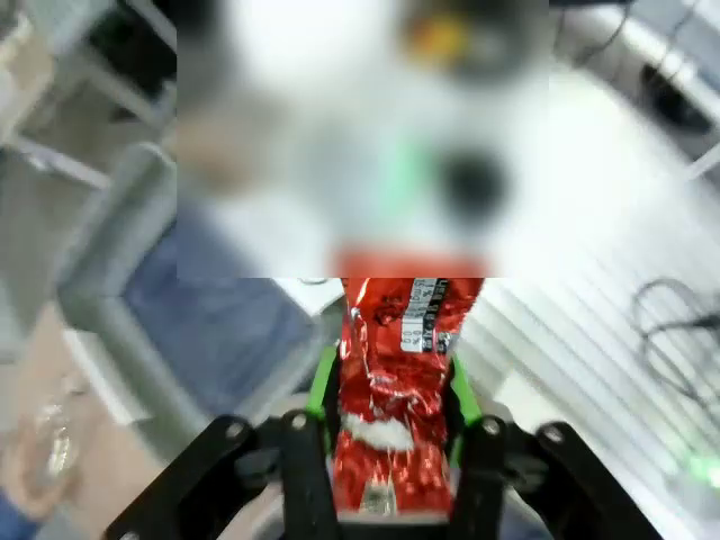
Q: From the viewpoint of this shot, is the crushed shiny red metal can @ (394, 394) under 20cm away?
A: Yes.
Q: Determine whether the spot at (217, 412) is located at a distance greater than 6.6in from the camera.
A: Yes.
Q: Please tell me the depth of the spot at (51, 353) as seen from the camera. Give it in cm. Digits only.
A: 49.3
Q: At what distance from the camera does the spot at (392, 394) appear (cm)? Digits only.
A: 12.6
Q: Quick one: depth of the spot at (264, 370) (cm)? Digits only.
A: 41.3
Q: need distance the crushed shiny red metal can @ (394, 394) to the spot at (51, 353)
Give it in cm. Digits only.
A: 61.4
